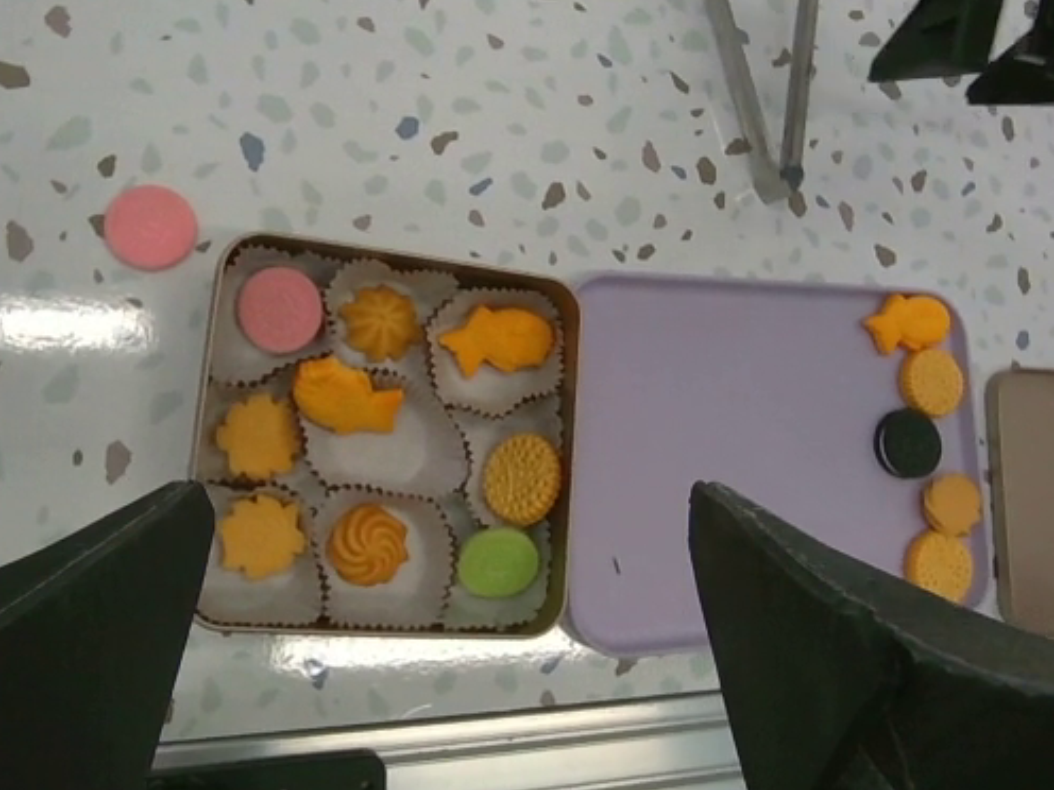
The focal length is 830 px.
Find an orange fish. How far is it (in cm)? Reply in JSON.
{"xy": [914, 323], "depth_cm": 55.1}
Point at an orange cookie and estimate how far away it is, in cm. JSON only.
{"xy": [929, 376], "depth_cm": 55.3}
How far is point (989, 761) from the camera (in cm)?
6.3
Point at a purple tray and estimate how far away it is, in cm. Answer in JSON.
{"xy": [755, 387], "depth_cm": 52.1}
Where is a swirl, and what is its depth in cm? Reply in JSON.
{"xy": [366, 546], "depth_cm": 42.4}
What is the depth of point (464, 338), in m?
0.454
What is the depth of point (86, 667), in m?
0.099
